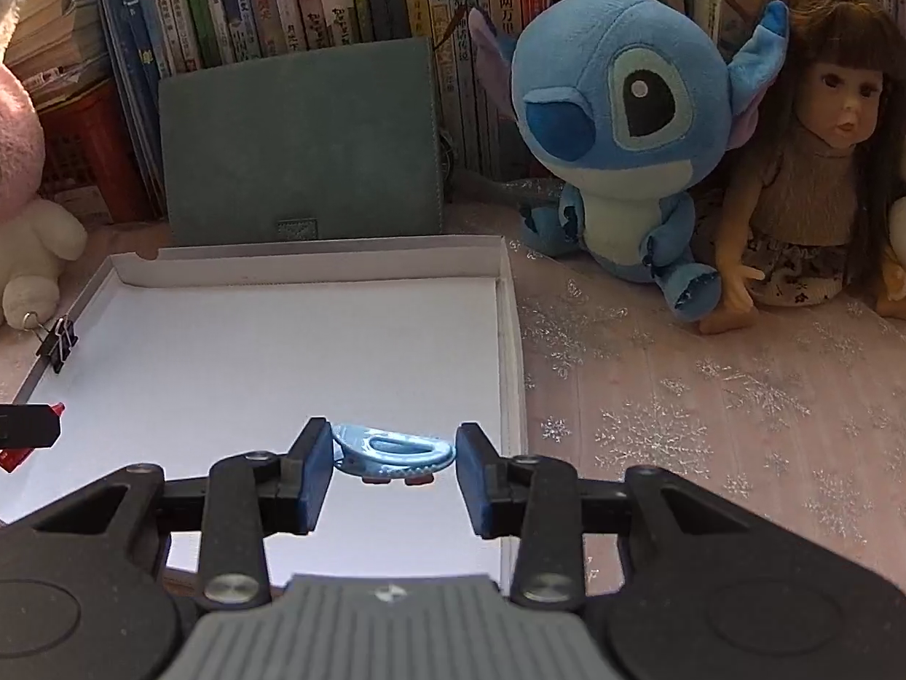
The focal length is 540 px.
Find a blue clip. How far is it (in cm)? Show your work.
Position in the image: (372, 454)
Opposite edges: (387, 481), (395, 432)
Size in the image = √((395 - 387)² + (481 - 432)²) = 50 px
Real size ≈ 1.3 cm
Distance = focal length · real size / size in the image = 540 · 1.3 / 50 = 14.0 cm
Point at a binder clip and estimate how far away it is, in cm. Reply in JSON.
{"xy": [57, 339], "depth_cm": 31.7}
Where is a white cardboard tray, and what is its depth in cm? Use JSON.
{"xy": [202, 355], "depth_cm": 33.5}
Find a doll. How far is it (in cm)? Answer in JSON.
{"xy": [793, 227], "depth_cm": 29.3}
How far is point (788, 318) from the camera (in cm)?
29.4
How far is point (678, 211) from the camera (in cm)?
29.3
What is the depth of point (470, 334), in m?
0.32
